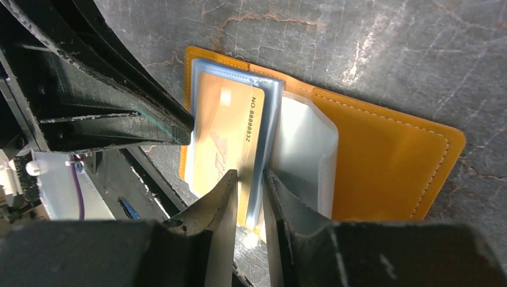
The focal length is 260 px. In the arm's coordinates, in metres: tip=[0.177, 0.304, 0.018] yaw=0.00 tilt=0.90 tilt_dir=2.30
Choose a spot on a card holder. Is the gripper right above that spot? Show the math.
Card holder: at (400, 149)
Spot straight below the gripper: (250, 174)
Error right in the picture: about 0.073 m
Error up in the picture: about 0.026 m
Picture right, in the arm's axes = (cos(yaw), sin(yaw)) = (cos(0.00), sin(0.00)) = (1.000, 0.000)
Picture up, in the arm's axes = (-sin(yaw), cos(yaw)) = (0.000, 1.000)
Move = error right * picture right + error up * picture up = 0.073 * (1.000, 0.000) + 0.026 * (0.000, 1.000) = (0.073, 0.026) m
Goal = tip + move = (0.177, 0.304) + (0.073, 0.026) = (0.250, 0.330) m
Length of the move = sqrt(0.073^2 + 0.026^2) = 0.077 m
Lined up (within 0.02 m)? 0.077 >= 0.02, so no
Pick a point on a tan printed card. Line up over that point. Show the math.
Tan printed card: at (229, 103)
Spot straight below the gripper: (250, 174)
Error right in the picture: about -0.014 m
Error up in the picture: about 0.039 m
Picture right, in the arm's axes = (cos(yaw), sin(yaw)) = (cos(0.00), sin(0.00)) = (1.000, 0.000)
Picture up, in the arm's axes = (-sin(yaw), cos(yaw)) = (0.000, 1.000)
Move = error right * picture right + error up * picture up = -0.014 * (1.000, 0.000) + 0.039 * (0.000, 1.000) = (-0.014, 0.039) m
Goal = tip + move = (0.177, 0.304) + (-0.014, 0.039) = (0.163, 0.343) m
Length of the move = sqrt((-0.014)^2 + 0.039^2) = 0.041 m
Lined up before the move (within 0.02 m)? 0.041 >= 0.02, so no
